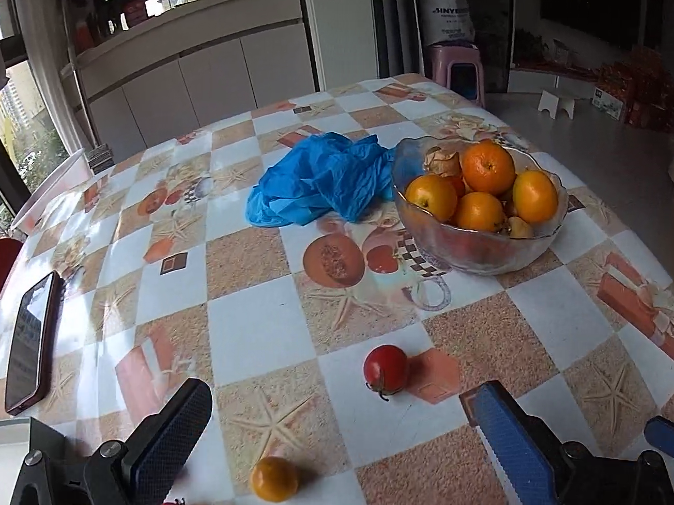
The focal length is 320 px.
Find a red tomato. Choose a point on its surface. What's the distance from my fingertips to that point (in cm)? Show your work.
Where the fingertips would meet: at (342, 373), depth: about 13.1 cm
Red tomato: at (386, 364), depth: about 15.0 cm
Ahead = object depth - fingertip depth = 15.0 - 13.1 = 1.9 cm
Right of the fingertips: about 2.1 cm
Down from the fingertips: about 0.1 cm
Total distance = sqrt(ahead^2 + right^2 + down^2) = sqrt(1.9^2 + 2.1^2 + 0.1^2) = 2.8 cm
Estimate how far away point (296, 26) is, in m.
1.028
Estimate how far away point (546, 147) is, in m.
1.337
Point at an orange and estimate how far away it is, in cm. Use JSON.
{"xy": [487, 164], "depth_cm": 18.8}
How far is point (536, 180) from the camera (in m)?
0.175
